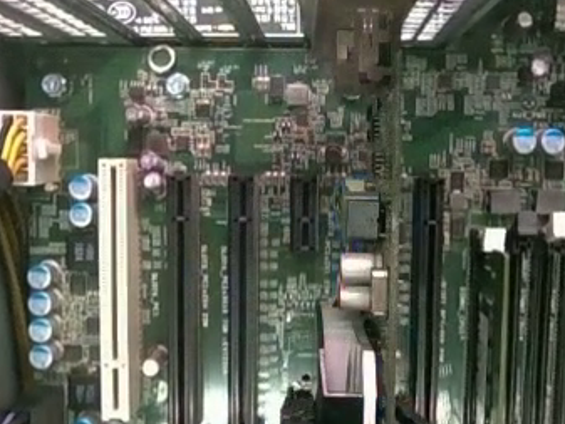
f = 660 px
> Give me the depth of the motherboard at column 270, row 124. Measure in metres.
approx. 0.222m
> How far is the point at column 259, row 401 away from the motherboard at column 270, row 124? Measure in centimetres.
approx. 9.5cm
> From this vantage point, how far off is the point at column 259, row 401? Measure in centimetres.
approx. 22.7cm
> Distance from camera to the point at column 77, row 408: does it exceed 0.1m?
yes
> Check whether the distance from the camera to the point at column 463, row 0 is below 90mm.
no
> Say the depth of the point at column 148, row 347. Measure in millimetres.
approx. 227mm
